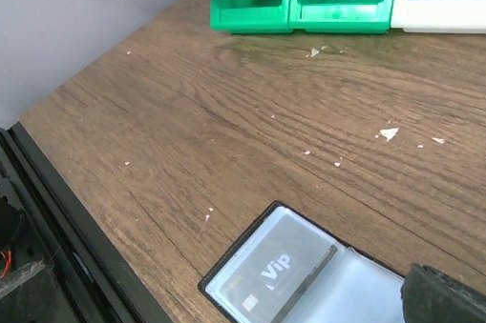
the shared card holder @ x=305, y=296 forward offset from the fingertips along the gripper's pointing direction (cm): 12.9
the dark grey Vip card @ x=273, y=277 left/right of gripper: right
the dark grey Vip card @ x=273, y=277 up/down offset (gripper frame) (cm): down: 13.7
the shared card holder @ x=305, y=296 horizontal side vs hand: right
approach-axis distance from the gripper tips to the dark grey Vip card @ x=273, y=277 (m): 0.148
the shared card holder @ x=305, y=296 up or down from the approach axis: down
